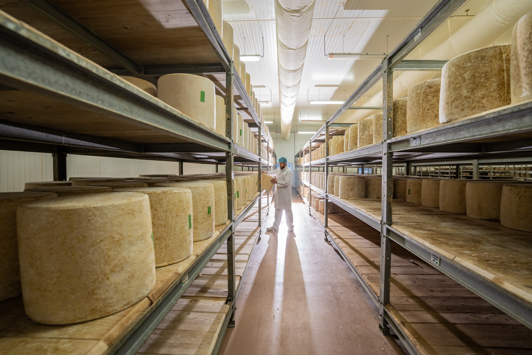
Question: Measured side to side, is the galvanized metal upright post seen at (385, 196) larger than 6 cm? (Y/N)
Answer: Y

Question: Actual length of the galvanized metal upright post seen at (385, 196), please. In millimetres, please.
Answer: 2443 mm

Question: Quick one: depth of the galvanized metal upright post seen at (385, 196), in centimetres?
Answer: 228.6 cm

